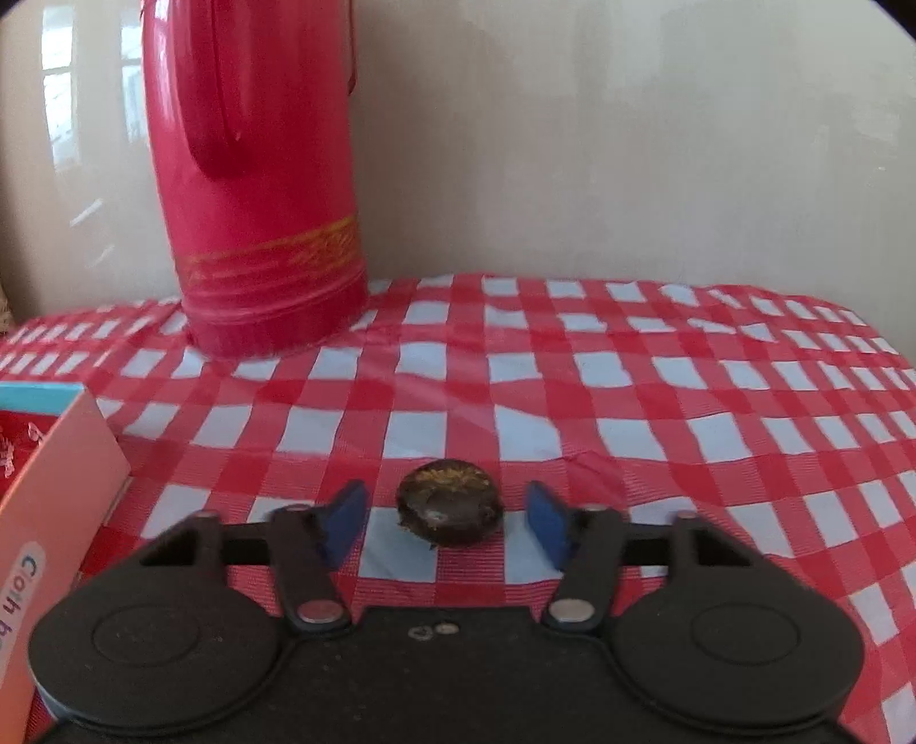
What's the actual width across the dark fruit (cm)? -> ~3.8 centimeters
Estimate depth: the tall red thermos flask. (Unit: cm) -> ~17.2 centimeters
From the camera, how far is the dark fruit (cm)? -> ~14.9 centimeters
